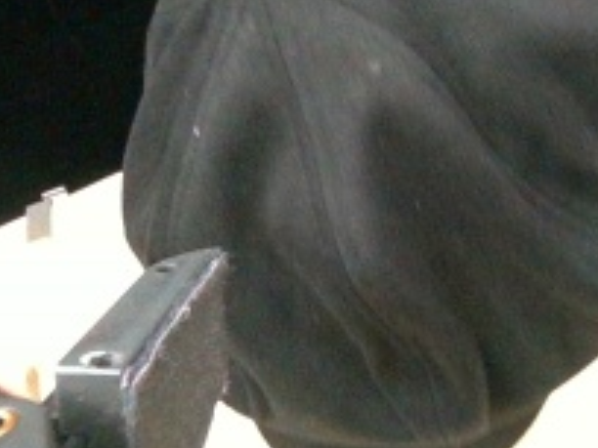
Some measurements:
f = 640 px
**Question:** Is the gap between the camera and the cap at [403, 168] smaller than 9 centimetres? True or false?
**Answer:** false

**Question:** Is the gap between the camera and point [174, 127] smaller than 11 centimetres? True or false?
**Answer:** false

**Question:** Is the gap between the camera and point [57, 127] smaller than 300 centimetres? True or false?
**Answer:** true

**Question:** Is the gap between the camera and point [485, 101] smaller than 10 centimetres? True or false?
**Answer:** false

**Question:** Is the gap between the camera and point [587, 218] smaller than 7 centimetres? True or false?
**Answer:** false

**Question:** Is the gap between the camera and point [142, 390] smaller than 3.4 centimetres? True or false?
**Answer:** false

